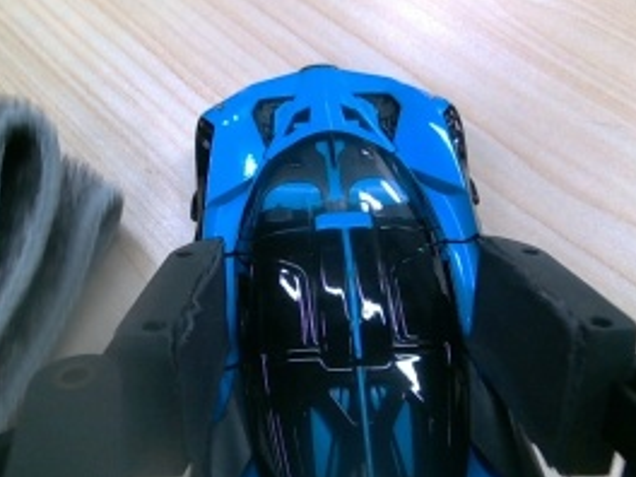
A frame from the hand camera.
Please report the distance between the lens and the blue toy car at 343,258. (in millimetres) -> 101
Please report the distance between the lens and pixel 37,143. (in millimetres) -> 129
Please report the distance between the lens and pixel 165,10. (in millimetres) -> 185
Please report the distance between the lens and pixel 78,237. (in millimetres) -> 129
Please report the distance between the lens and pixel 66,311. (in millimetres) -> 127
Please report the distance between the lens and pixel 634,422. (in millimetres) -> 64
